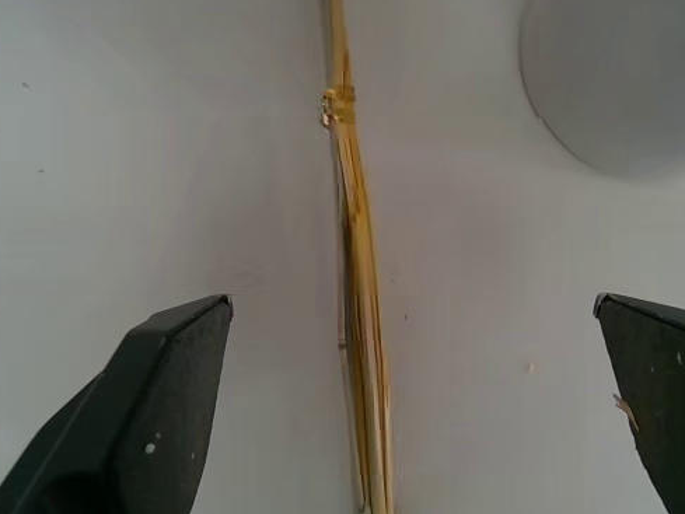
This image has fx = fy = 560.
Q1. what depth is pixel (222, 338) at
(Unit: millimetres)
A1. around 100 mm

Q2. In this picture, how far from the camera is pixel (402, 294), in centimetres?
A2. around 14.5 cm

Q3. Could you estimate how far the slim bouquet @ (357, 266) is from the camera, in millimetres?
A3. around 135 mm

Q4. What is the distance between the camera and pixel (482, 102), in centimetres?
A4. around 15.6 cm

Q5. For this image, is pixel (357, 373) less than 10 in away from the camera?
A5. yes

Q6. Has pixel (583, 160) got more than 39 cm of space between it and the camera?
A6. no

